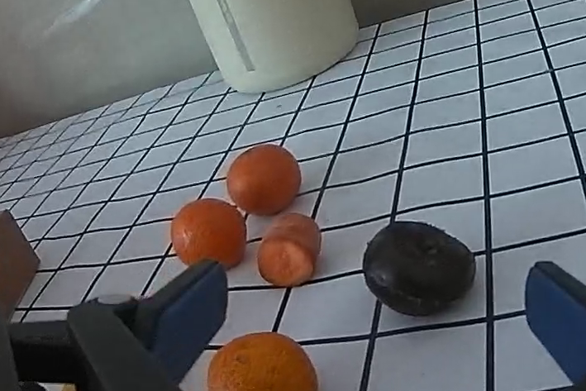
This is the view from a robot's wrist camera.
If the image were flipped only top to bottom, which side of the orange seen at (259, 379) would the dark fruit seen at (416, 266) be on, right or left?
right
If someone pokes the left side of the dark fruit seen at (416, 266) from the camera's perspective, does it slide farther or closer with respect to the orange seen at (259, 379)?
farther
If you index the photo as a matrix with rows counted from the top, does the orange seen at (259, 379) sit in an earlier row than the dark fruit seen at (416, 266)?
no
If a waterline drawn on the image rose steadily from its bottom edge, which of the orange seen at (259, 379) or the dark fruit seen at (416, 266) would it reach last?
the dark fruit
